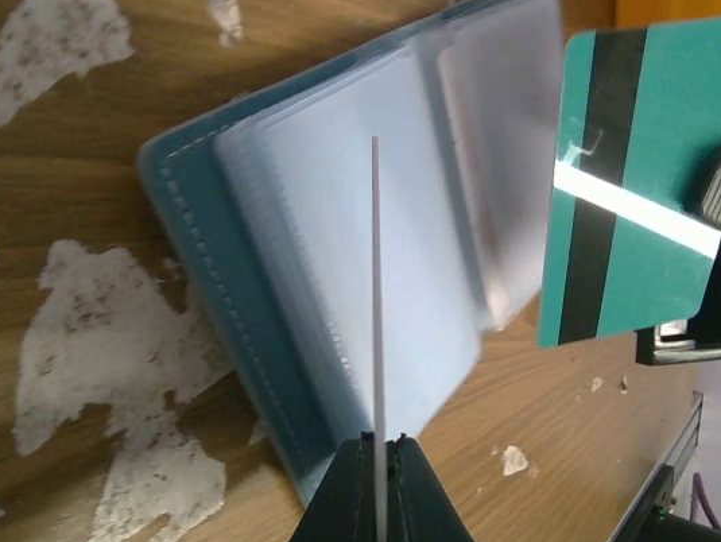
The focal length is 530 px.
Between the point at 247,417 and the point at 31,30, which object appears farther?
the point at 247,417

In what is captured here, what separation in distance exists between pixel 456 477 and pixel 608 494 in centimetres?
23.7

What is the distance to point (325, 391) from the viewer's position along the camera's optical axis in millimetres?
119

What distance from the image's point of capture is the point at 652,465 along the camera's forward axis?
0.478m

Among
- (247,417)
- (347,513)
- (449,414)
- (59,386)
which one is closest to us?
(347,513)

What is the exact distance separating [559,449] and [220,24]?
0.258 meters

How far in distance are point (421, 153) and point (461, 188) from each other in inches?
0.85

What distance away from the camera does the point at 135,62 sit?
0.090 metres

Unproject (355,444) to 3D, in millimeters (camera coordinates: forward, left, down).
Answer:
(89, 1, 29)

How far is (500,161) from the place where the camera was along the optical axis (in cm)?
16.0

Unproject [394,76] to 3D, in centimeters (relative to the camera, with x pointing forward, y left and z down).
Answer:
(12.2, -0.8, -4.5)

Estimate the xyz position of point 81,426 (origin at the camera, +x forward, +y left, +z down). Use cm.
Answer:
(8.9, 4.7, 2.6)

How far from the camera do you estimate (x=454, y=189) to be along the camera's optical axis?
0.479 feet

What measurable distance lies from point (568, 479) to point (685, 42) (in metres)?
0.247

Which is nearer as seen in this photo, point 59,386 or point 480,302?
point 59,386

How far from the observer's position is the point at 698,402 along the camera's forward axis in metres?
0.657

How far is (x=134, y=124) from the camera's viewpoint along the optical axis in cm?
9.1

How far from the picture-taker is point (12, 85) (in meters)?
0.077

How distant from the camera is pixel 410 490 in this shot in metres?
0.071

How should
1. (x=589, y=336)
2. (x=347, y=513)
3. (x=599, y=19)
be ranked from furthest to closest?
(x=599, y=19)
(x=589, y=336)
(x=347, y=513)

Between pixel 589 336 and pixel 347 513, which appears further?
pixel 589 336

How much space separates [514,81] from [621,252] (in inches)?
2.36
